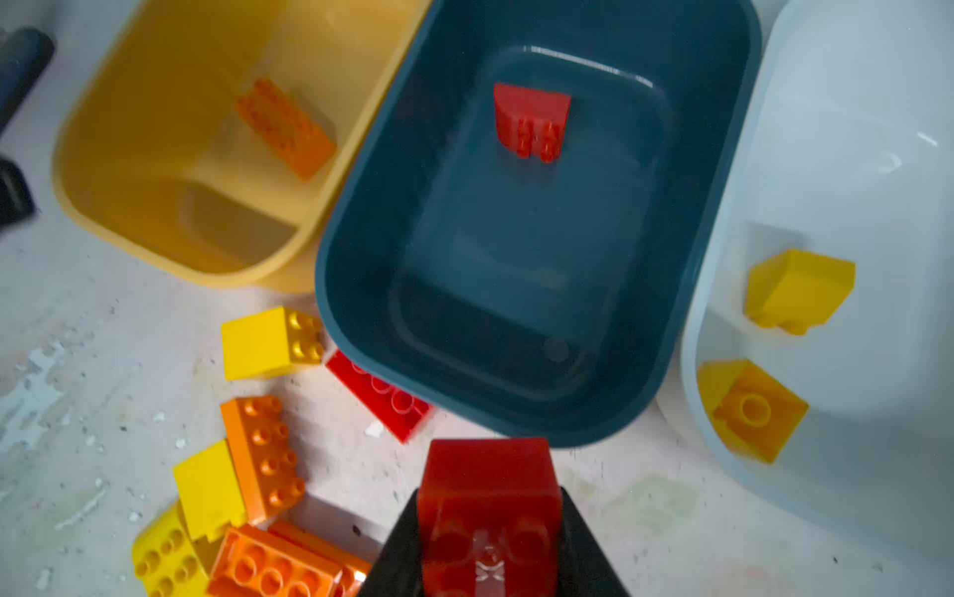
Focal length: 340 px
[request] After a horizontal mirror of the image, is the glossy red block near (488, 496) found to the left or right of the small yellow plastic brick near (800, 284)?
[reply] right
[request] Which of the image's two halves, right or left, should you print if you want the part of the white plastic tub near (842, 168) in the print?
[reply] right
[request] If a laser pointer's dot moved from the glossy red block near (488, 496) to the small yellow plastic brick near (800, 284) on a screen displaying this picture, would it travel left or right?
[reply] right
